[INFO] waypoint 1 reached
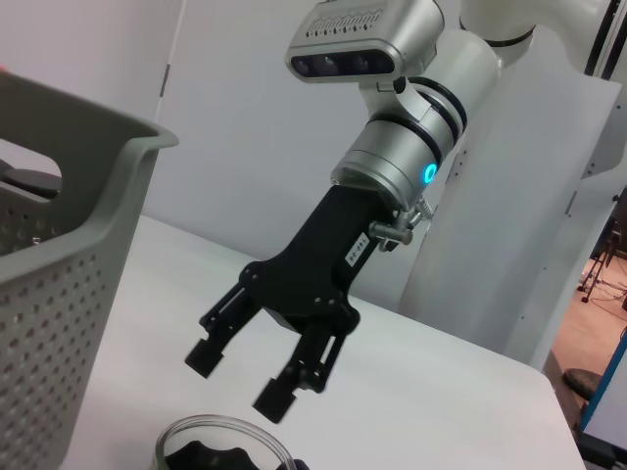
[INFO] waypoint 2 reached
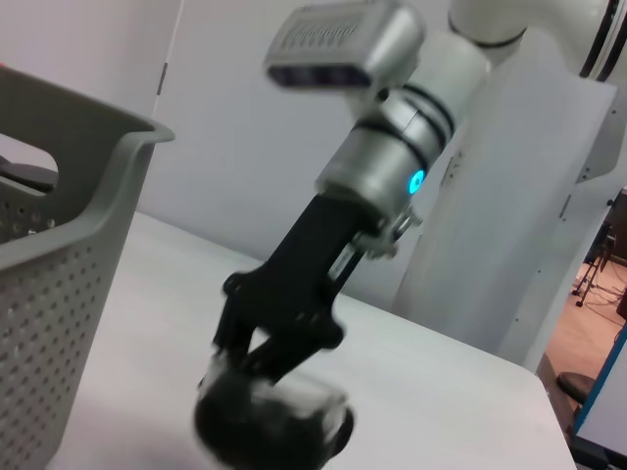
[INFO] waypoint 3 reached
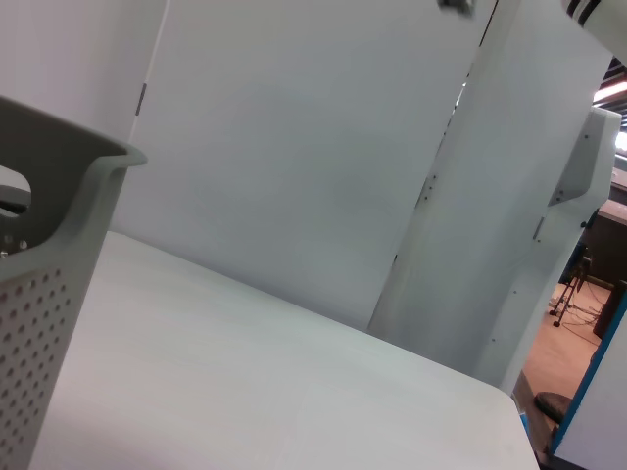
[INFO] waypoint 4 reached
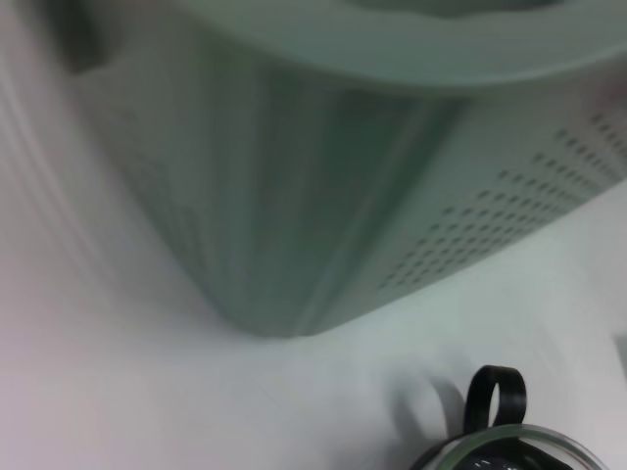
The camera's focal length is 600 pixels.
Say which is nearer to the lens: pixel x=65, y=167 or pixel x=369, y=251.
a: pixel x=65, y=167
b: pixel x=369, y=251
b

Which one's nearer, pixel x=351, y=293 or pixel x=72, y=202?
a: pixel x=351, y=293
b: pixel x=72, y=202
a

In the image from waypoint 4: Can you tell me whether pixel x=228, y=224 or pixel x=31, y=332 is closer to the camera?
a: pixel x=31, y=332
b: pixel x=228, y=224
b

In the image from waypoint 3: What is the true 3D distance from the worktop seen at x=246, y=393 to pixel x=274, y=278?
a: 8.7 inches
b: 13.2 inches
b

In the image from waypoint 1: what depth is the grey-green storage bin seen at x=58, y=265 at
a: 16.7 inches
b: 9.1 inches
b

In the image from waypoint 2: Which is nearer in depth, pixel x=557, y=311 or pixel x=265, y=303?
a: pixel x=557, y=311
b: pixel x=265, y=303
b

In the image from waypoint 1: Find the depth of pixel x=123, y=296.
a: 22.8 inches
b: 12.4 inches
a

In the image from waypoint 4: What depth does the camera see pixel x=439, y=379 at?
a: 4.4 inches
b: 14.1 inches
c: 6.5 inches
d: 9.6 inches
d

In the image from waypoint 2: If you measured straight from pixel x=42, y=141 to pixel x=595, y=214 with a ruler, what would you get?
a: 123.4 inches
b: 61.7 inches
b

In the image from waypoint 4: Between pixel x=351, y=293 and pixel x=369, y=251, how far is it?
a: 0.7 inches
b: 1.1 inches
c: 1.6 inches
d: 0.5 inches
c

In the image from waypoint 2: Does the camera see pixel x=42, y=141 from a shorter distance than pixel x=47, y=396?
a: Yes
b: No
b

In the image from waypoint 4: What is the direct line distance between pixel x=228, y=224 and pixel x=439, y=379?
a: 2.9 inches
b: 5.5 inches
b

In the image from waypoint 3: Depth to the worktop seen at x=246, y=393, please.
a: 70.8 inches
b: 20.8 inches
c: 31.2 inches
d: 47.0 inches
b

